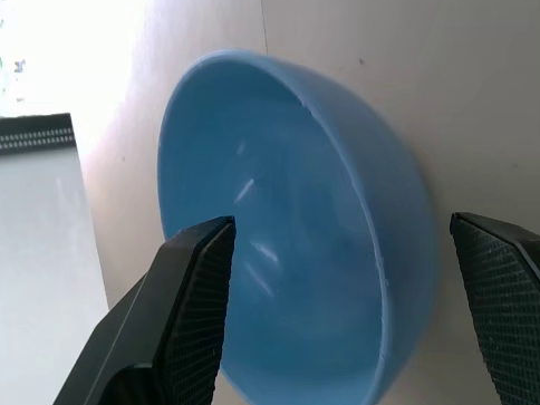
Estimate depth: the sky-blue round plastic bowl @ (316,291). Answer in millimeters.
177 millimeters.

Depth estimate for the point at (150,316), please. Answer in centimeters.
6.6 centimeters.

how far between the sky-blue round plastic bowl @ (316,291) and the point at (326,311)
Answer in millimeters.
10 millimeters.

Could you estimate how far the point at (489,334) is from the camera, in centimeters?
8.4 centimeters.

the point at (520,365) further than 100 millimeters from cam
No.

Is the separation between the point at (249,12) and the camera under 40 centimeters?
Yes.

